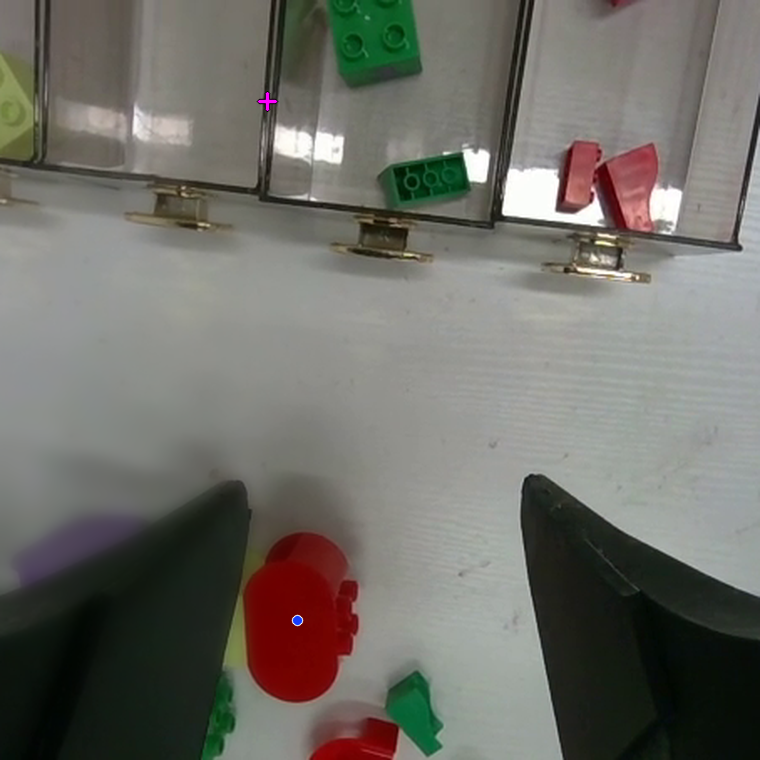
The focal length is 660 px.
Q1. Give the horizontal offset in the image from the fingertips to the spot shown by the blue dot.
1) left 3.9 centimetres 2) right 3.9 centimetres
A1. 1

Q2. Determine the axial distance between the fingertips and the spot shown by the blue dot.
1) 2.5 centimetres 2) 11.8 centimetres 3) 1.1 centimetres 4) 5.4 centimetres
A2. 1

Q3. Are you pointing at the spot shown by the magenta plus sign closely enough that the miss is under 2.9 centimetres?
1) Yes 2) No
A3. 2

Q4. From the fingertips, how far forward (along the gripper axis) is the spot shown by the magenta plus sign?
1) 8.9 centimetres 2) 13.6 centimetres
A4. 2

